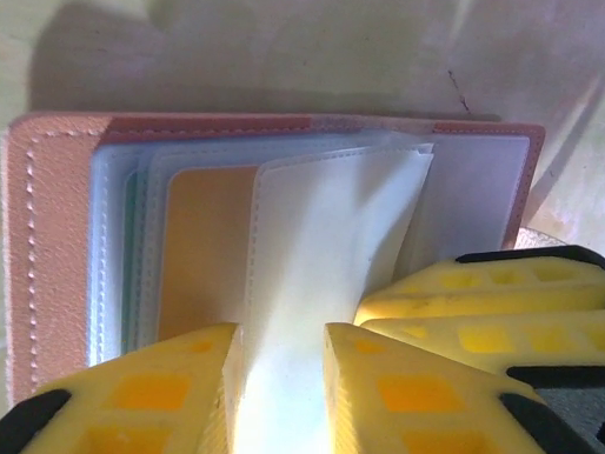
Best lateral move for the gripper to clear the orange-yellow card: right.
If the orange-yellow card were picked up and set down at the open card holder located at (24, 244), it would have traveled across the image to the left.
